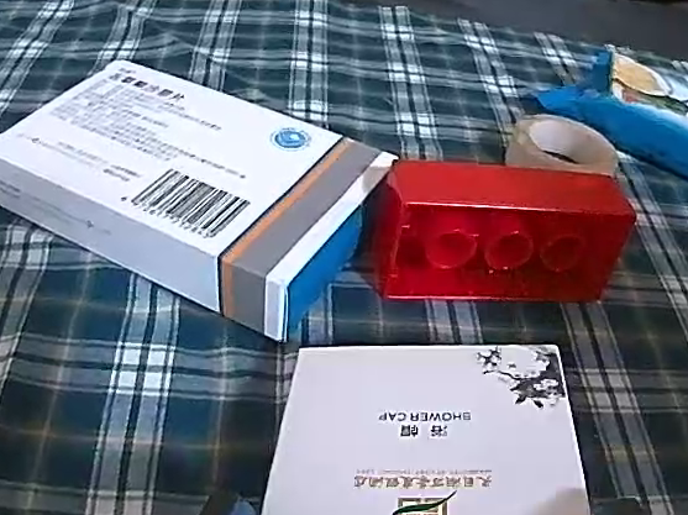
If one arm comes in from the left edge of the photo and another from the right, which arm is farther from the red block near (499,231), right or left?
=> left
If the image were flipped top to bottom before planning, on which side, right or left, would the white medicine box near (184,194) appear?
=> left
